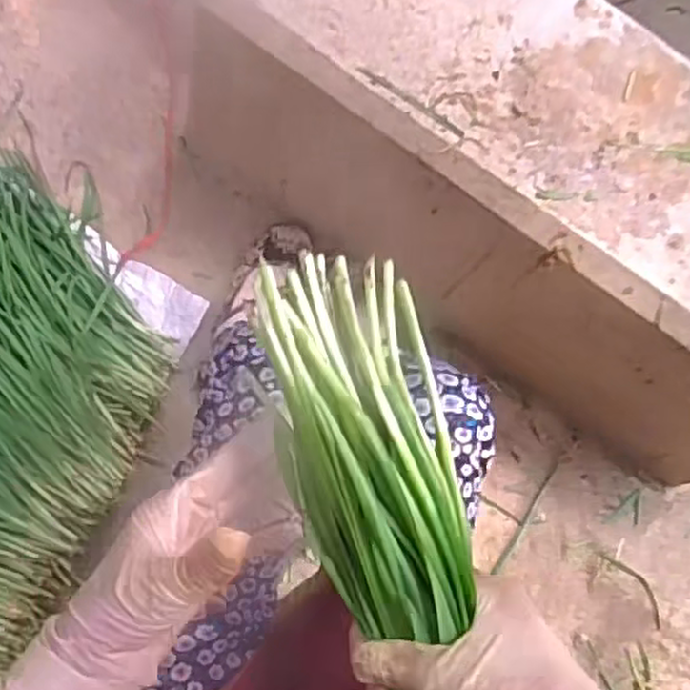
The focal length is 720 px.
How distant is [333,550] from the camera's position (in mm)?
323

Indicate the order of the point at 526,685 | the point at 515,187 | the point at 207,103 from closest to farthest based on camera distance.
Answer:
1. the point at 526,685
2. the point at 515,187
3. the point at 207,103

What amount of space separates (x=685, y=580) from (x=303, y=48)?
819 mm

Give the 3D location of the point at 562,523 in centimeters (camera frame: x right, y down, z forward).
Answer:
(28.4, 24.2, 95.7)

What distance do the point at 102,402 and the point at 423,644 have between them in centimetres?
55.9

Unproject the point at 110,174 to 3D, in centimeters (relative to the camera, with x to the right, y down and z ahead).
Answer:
(-30.8, -21.2, 96.4)

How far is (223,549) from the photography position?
0.920 feet

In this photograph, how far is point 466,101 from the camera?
73.8 centimetres

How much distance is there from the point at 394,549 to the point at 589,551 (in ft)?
2.43

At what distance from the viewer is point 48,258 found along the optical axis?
2.745 feet

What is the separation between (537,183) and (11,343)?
0.54 meters

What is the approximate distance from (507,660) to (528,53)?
61.8cm

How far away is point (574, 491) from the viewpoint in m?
0.97

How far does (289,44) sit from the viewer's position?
724 millimetres

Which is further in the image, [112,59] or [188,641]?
[112,59]

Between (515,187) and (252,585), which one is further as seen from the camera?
(515,187)

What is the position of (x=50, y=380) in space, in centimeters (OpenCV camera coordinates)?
(-30.5, 3.9, 72.3)

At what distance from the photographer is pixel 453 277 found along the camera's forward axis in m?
0.89

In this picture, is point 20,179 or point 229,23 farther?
point 20,179

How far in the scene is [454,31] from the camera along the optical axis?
754 millimetres

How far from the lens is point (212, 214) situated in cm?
97.3

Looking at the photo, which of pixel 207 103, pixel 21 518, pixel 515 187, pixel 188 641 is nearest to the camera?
pixel 188 641

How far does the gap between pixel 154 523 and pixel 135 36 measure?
86.6cm
